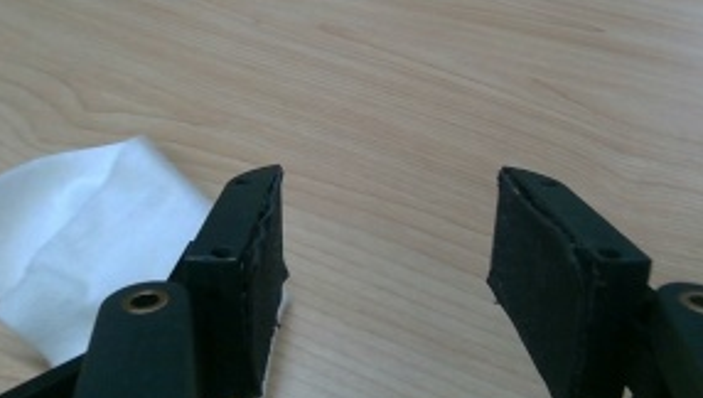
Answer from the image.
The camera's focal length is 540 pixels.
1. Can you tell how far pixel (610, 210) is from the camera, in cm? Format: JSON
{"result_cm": 20.5}
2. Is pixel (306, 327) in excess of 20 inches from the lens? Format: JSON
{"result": false}
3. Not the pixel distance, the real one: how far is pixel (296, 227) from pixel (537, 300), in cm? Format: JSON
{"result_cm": 12.8}
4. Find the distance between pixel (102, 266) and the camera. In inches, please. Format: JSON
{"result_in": 6.8}
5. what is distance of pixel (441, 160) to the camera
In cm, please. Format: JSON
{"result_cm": 22.2}
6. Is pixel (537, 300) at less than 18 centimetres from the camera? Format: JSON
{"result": true}
